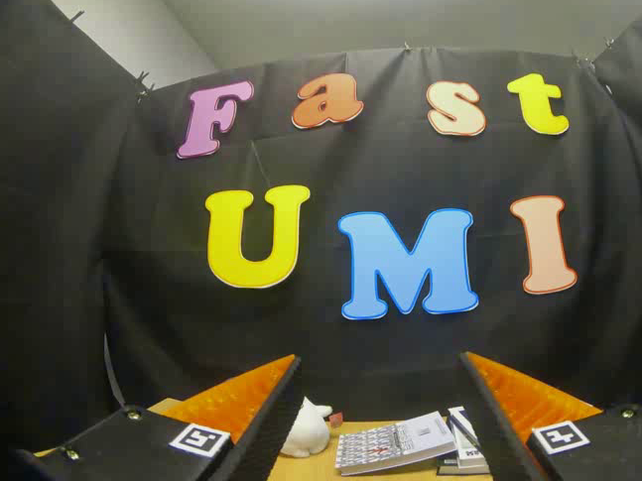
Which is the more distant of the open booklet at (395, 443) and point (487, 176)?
point (487, 176)

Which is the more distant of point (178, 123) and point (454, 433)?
point (178, 123)

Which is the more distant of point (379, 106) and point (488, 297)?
point (379, 106)

